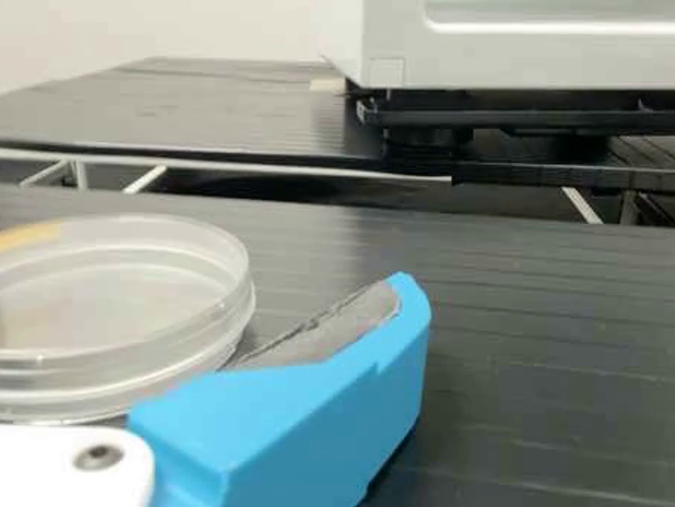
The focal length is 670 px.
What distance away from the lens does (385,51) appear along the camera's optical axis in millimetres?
233

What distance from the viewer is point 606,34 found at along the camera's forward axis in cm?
22.8

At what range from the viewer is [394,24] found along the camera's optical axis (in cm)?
23.0

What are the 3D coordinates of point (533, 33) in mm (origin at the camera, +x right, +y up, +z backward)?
(67, 76, -230)

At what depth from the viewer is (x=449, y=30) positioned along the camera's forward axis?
0.23 meters

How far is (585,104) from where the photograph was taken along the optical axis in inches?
9.99

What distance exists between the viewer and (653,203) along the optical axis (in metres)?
0.27

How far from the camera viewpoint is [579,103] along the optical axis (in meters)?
0.25

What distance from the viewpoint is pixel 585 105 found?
0.25 m

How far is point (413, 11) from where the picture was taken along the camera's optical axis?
9.03 inches

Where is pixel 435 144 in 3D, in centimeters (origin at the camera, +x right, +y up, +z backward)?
(3.7, 4.1, -25.3)

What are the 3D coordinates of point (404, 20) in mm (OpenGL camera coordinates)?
(23, 81, -230)
